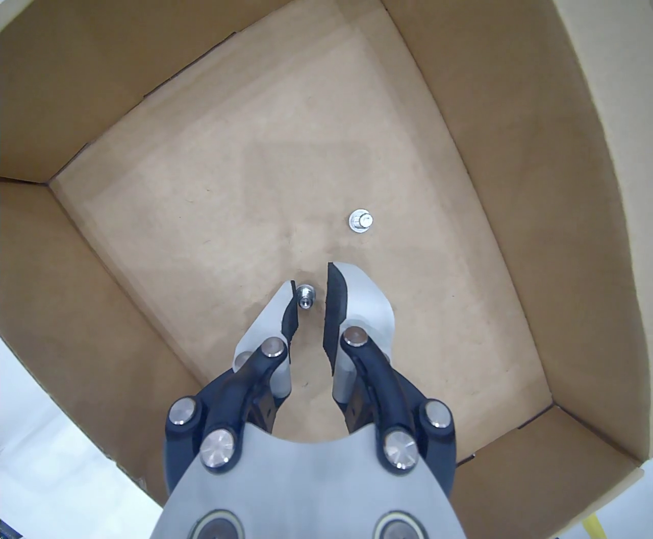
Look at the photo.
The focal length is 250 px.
Is the surface at [509, 515] more than 30 centimeters from where the picture was taken?
no
What's the distance from my viewpoint to the cardboard box at [509, 102]? Roughly is fine.
10 centimeters
What's the z-distance of the surface at [174, 290] from the camera? Roughly is fine.
15 centimeters
Has the surface at [276, 144] got more than 9 centimeters of space between it and the camera?
yes
How much distance separates the camera from the surface at [186, 314]? Roughly is fine.
15 centimeters
Report the depth value at the surface at [269, 73]. Roughly is fine.
13 centimeters
